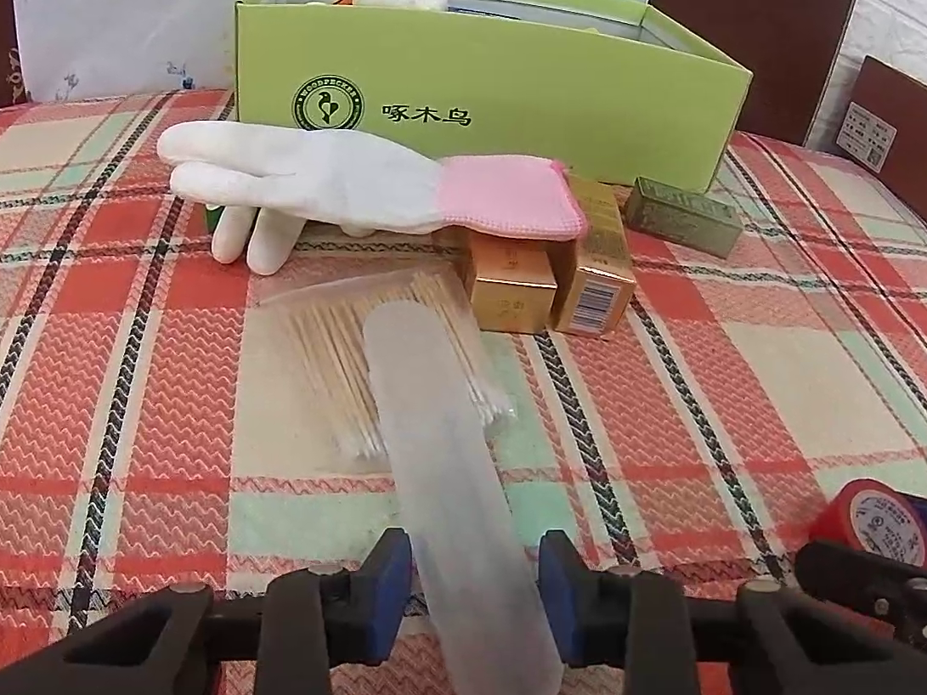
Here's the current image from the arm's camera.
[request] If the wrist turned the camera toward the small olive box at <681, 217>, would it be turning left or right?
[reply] right
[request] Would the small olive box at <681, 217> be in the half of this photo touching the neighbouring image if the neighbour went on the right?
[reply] yes
